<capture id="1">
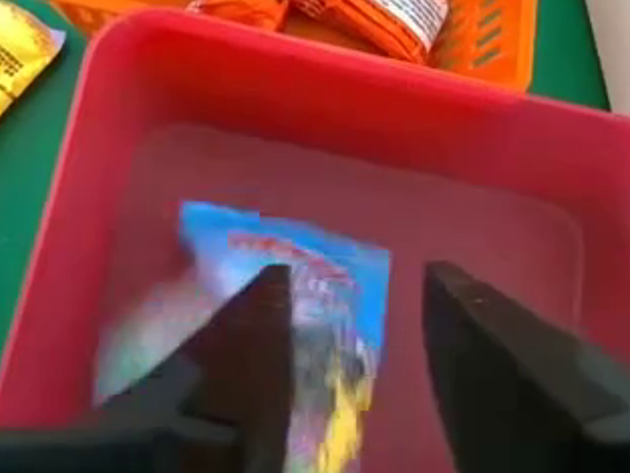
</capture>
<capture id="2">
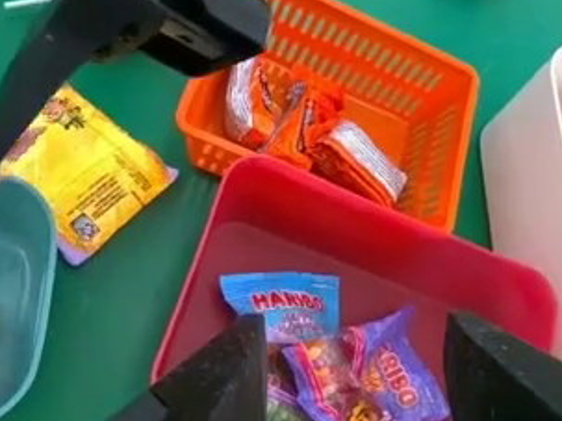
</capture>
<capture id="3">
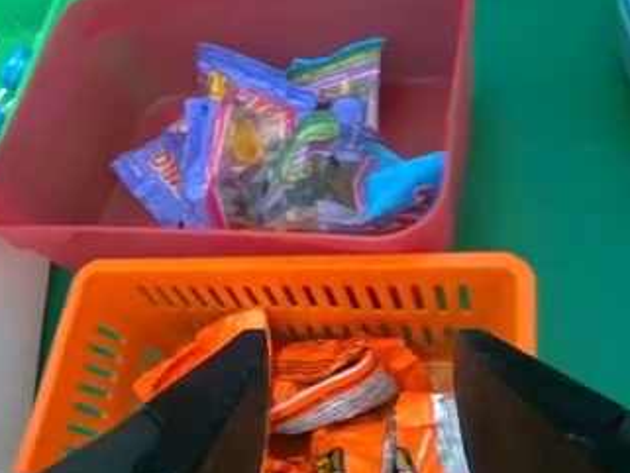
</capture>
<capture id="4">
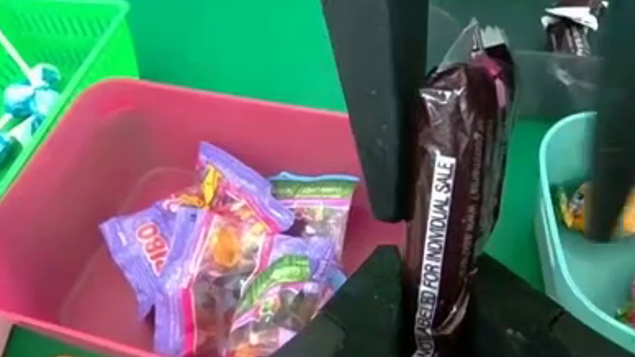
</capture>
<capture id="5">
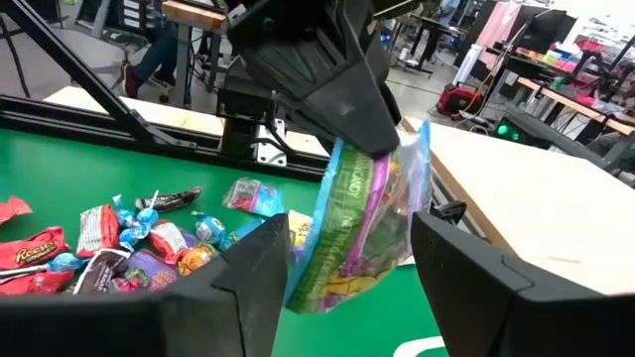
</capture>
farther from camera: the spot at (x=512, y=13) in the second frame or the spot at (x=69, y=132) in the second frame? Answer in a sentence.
I'd go with the spot at (x=512, y=13) in the second frame.
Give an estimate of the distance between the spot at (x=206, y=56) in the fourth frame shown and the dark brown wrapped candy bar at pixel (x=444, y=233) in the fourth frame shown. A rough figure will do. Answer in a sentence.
It comes to 33 cm.
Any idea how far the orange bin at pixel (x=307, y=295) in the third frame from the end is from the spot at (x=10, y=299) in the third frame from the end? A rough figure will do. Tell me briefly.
Somewhere around 14 cm.
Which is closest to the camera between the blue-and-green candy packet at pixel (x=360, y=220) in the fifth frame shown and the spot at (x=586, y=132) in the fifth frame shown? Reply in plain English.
Closer: the blue-and-green candy packet at pixel (x=360, y=220) in the fifth frame shown
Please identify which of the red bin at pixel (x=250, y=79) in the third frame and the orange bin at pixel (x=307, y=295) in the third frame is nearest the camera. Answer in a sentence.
That's the orange bin.
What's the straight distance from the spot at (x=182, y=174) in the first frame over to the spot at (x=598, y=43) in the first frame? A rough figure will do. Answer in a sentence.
I get 17 cm.
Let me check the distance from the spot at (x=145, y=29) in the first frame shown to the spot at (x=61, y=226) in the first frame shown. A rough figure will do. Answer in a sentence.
I'd say 6 cm.
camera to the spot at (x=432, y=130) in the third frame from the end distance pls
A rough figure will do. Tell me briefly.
27 cm.
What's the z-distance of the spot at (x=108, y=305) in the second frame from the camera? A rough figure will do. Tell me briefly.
Roughly 30 cm.
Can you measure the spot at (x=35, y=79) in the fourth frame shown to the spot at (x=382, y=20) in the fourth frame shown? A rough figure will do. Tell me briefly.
Somewhere around 33 cm.
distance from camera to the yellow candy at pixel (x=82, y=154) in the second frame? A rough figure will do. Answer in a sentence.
The depth is 31 cm.
